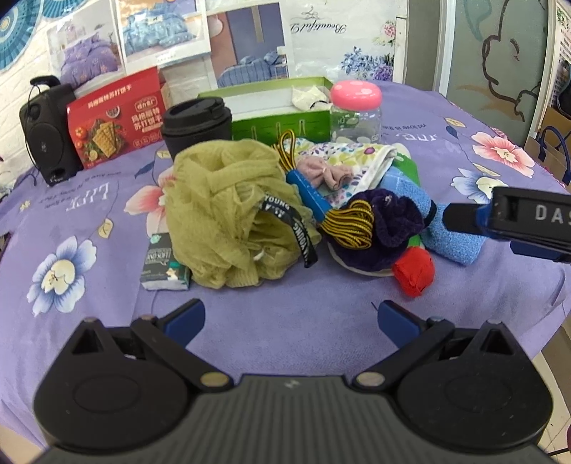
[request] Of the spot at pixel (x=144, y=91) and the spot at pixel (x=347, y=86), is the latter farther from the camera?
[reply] No.
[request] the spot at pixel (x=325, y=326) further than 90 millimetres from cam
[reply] Yes.
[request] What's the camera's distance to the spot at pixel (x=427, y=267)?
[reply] 205 millimetres.
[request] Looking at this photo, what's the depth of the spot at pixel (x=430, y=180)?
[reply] 338 millimetres.
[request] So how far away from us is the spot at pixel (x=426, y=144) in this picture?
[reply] 421 millimetres.
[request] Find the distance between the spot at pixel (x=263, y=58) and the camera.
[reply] 520 millimetres.
